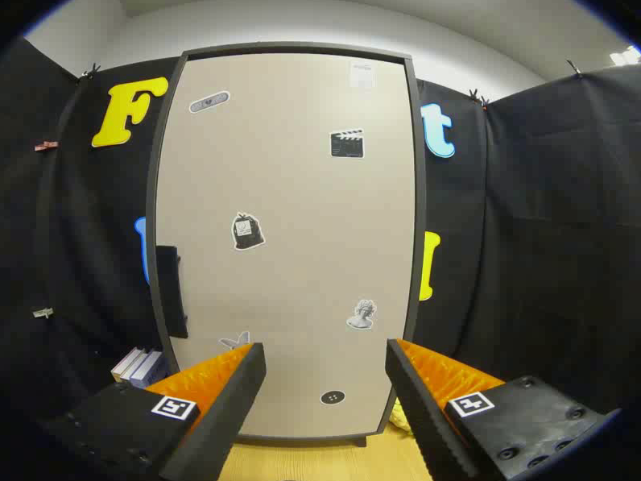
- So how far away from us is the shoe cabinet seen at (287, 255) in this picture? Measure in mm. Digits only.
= 318
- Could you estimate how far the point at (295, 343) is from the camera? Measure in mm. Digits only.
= 332
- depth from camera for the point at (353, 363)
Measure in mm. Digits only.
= 345
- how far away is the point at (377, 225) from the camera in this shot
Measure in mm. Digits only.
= 325
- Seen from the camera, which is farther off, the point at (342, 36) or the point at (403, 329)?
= point at (342, 36)
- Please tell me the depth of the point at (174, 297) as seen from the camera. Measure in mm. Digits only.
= 307
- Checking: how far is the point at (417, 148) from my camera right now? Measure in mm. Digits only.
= 320
